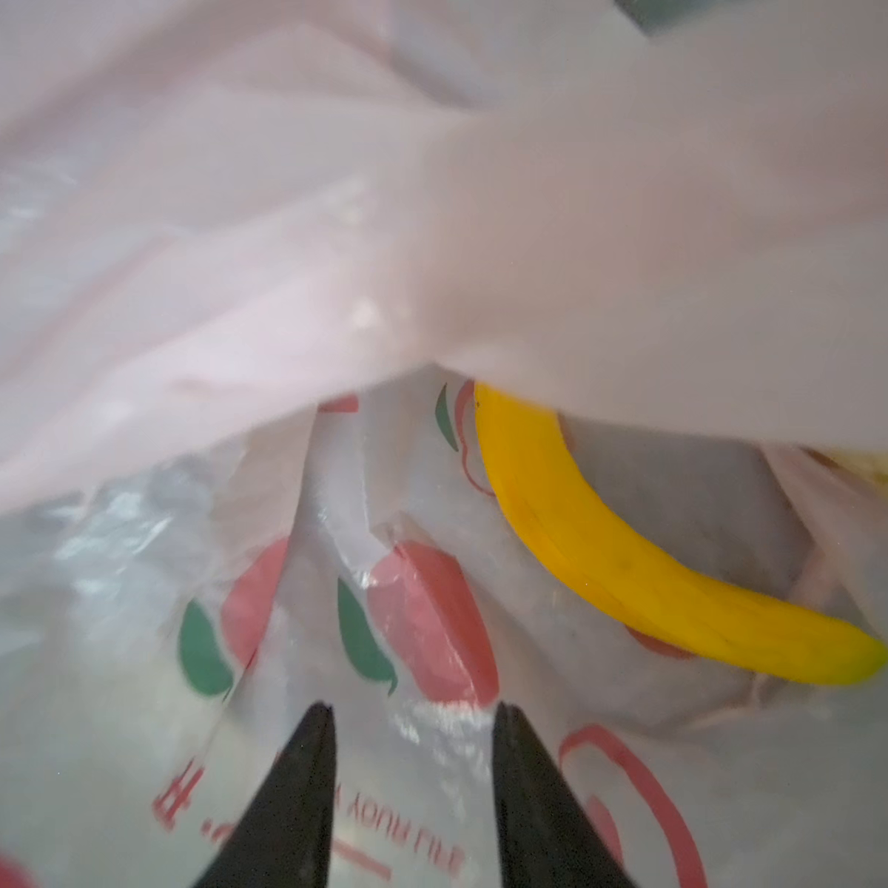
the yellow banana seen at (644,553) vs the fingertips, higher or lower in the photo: higher
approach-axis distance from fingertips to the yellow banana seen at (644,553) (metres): 0.076
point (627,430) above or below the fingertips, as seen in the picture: above
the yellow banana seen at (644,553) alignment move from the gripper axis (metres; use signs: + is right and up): (+0.081, -0.023)
